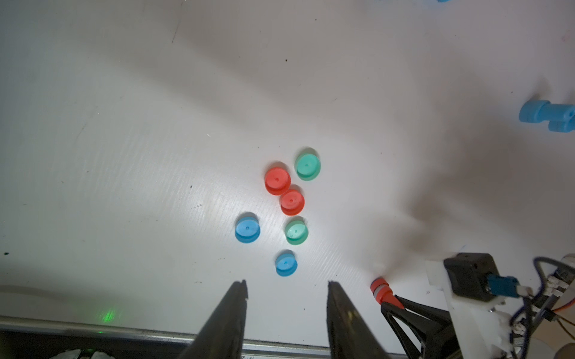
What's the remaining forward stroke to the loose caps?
roughly 0.118 meters

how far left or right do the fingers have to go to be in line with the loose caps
0.005 meters to the right

